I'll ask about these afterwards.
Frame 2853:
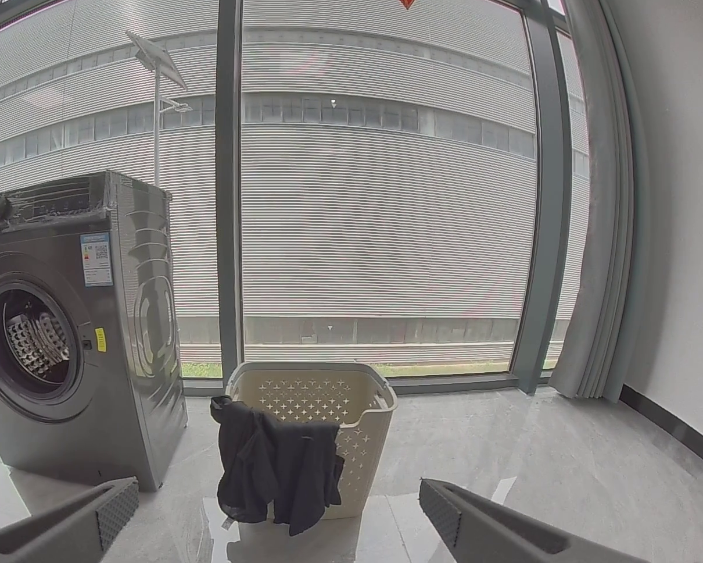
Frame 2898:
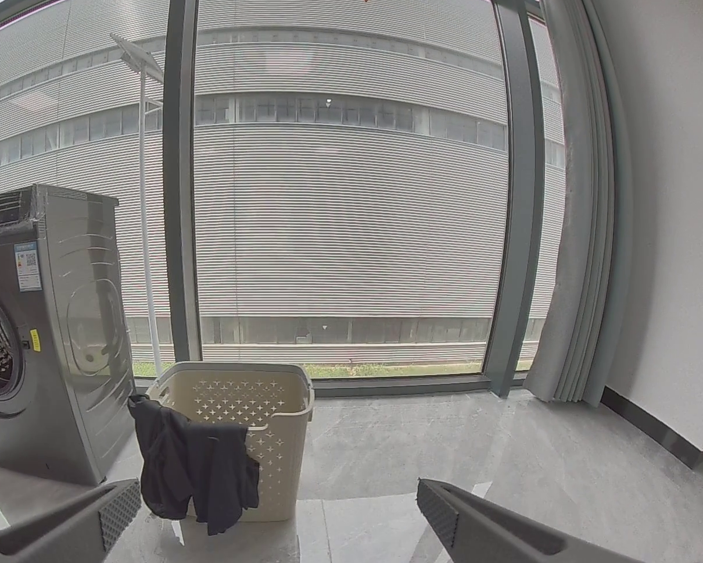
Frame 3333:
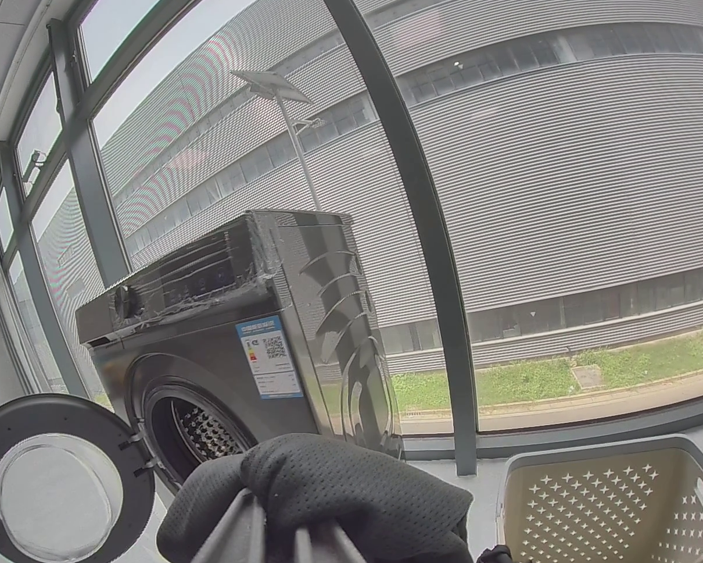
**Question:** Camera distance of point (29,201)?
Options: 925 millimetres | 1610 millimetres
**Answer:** 1610 millimetres

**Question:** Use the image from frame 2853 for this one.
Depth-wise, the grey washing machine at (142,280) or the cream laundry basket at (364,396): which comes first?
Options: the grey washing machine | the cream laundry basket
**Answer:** the grey washing machine

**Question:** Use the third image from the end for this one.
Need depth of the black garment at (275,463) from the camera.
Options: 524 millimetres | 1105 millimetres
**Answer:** 524 millimetres

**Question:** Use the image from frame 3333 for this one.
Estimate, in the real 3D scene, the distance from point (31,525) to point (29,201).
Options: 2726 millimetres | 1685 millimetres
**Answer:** 2726 millimetres

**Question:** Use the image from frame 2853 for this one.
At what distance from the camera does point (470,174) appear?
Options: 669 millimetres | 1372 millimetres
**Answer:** 1372 millimetres

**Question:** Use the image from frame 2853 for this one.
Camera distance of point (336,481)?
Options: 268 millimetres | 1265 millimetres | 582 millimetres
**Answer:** 582 millimetres

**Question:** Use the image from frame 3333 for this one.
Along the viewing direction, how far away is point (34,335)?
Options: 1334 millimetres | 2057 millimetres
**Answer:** 2057 millimetres

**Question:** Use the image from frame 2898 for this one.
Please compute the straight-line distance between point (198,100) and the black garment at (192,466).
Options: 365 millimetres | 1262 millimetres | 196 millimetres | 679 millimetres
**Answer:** 1262 millimetres

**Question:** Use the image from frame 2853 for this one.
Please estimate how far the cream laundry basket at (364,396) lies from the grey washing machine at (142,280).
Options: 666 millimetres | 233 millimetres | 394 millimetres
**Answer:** 666 millimetres

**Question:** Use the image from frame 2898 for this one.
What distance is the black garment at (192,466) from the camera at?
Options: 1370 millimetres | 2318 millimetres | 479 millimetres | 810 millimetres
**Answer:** 479 millimetres

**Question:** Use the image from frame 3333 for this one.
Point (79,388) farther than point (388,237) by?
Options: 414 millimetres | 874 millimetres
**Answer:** 874 millimetres

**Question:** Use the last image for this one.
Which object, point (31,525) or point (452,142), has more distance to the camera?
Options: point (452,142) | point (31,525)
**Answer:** point (452,142)

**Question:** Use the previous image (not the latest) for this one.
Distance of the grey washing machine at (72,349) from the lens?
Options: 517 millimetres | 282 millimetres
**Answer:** 517 millimetres

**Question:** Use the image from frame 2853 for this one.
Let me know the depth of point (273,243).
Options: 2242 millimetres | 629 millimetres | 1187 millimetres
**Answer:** 1187 millimetres

